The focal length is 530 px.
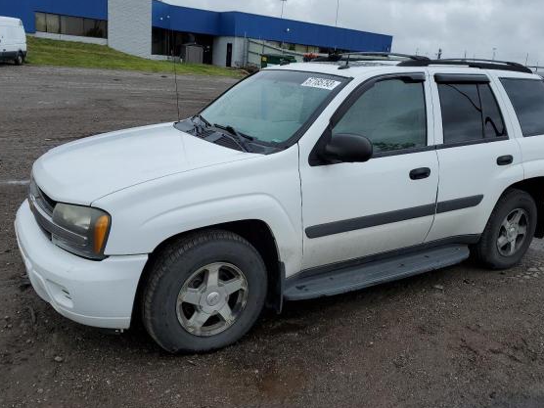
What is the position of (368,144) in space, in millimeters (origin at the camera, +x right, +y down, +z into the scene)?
(614, -380, 3379)

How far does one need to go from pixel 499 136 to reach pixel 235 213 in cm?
267

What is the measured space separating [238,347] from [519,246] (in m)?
3.09

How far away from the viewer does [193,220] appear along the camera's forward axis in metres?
3.05

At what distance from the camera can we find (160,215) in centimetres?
297

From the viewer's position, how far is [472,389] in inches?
125

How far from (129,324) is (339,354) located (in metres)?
1.34

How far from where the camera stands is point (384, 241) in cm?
396

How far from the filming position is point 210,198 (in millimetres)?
3115

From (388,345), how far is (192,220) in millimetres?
1622

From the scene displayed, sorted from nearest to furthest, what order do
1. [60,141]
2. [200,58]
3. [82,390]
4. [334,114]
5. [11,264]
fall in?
[82,390] → [334,114] → [11,264] → [60,141] → [200,58]

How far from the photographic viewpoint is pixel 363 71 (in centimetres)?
388

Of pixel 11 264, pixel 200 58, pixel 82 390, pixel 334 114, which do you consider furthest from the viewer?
pixel 200 58

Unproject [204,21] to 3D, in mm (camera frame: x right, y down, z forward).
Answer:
(-6541, -17893, 52289)

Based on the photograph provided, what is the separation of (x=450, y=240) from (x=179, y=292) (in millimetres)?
2463

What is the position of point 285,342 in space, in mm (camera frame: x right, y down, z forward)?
(89, 932, 3585)

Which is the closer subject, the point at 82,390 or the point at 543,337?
the point at 82,390

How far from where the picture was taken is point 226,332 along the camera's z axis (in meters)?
3.41

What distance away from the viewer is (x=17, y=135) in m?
10.0

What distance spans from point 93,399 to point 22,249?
1107 millimetres

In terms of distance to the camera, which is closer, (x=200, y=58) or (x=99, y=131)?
(x=99, y=131)

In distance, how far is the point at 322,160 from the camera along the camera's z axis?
350 cm

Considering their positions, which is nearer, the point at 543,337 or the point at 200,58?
the point at 543,337
